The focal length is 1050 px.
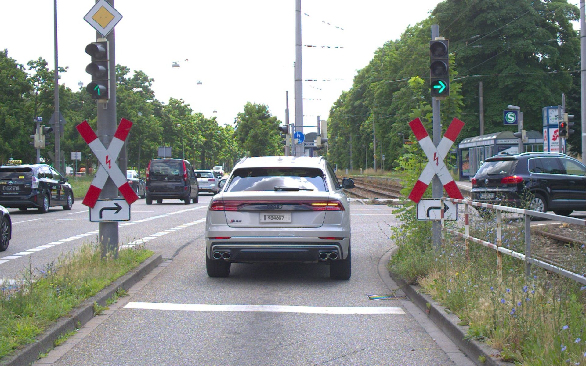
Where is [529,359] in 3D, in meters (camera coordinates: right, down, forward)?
(1.68, 1.27, 7.40)

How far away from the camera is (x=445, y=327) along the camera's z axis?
1043 cm

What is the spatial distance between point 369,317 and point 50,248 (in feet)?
32.4

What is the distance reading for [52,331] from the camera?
894 centimetres

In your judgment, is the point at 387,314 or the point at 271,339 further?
the point at 387,314

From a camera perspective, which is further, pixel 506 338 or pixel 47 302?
pixel 47 302

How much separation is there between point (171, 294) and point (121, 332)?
2.95 m

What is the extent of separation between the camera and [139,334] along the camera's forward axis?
9.65 metres

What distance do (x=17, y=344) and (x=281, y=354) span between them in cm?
214

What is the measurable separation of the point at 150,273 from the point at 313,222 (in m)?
2.68

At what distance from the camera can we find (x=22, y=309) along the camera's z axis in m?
9.80

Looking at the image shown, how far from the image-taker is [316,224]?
13389mm

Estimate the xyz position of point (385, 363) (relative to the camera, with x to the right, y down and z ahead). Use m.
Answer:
(0.77, 1.50, 8.61)

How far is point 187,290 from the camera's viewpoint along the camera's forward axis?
13.1 m

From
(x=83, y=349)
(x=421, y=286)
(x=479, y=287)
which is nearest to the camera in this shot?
(x=83, y=349)

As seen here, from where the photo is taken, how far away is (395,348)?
30.4 ft

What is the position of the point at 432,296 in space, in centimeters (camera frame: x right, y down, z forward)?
(157, 131, 1168)

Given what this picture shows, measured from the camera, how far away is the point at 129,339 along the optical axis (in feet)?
30.9

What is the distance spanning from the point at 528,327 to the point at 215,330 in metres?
3.42

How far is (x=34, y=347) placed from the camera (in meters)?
8.21

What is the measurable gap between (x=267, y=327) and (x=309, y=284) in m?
3.65

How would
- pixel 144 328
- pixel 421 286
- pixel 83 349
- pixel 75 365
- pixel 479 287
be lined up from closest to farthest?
1. pixel 75 365
2. pixel 83 349
3. pixel 479 287
4. pixel 144 328
5. pixel 421 286

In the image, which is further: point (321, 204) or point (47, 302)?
point (321, 204)
